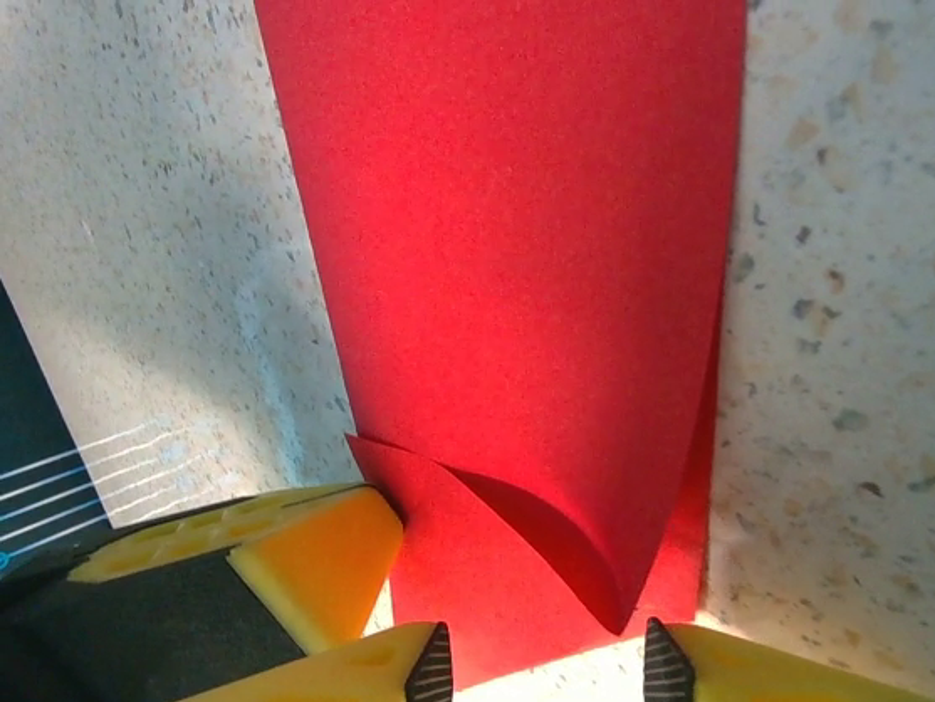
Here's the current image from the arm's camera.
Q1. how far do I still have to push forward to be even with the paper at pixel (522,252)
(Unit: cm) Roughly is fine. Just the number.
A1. 3

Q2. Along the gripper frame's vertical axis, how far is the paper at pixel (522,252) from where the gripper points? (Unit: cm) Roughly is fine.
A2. 5 up

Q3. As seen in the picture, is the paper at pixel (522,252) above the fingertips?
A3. yes

